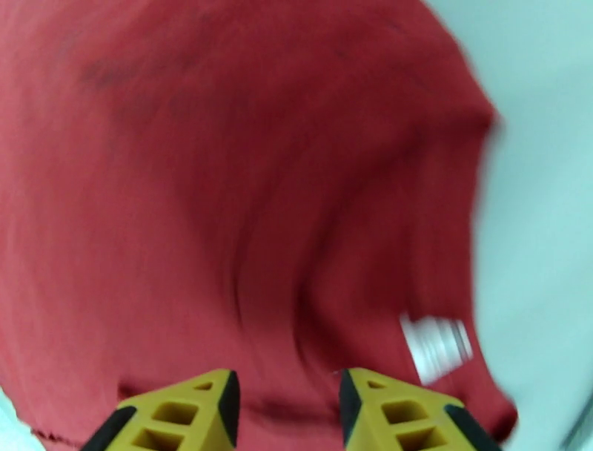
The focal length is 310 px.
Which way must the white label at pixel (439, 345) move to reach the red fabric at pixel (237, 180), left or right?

left

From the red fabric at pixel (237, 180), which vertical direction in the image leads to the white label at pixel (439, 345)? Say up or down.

down

